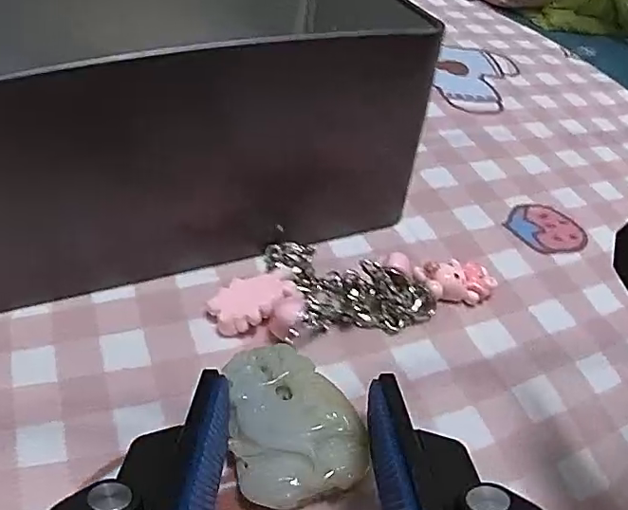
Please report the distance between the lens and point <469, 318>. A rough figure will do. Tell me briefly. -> I'd say 16 cm.
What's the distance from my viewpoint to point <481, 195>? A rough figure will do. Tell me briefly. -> Maybe 21 cm.
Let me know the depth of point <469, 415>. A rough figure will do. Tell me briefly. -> The camera is 14 cm from point <469, 415>.
